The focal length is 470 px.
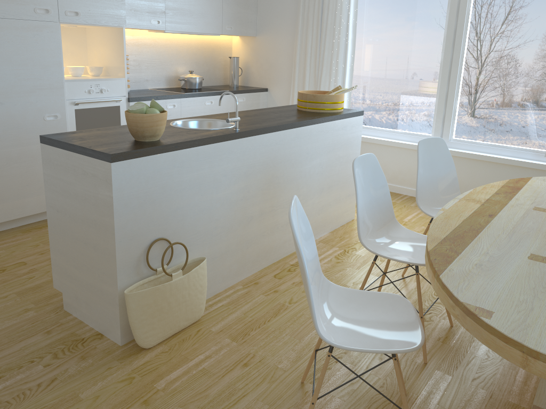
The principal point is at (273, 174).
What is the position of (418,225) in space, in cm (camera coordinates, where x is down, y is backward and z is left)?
(43, -404, -125)

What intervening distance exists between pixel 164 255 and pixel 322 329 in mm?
918

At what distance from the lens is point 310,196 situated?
11.3 feet

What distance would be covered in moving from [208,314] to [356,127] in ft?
6.58

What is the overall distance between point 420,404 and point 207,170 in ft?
4.90

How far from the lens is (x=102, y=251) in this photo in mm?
2222

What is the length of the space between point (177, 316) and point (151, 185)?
664mm

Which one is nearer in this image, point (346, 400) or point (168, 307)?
point (346, 400)

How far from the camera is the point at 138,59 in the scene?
4.88 m

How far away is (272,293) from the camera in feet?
9.25

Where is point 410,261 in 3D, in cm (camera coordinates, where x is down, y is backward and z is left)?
(41, -222, -65)

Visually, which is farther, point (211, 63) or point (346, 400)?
point (211, 63)

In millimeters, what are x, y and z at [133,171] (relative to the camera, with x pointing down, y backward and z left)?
(-16, -2144, 636)

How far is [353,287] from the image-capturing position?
2.93 meters

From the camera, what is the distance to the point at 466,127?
4501 mm

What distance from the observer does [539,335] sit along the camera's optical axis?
1.21m

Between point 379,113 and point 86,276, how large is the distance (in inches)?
140

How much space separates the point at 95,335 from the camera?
2.35 m

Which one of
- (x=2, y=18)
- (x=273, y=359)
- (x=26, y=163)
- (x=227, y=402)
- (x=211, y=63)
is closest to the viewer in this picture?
(x=227, y=402)

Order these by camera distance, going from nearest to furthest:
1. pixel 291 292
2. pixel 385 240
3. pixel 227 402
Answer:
pixel 227 402 < pixel 385 240 < pixel 291 292

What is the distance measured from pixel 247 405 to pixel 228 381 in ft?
0.54

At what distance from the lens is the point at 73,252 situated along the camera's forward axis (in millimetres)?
2392

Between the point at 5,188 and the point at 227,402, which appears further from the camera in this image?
the point at 5,188
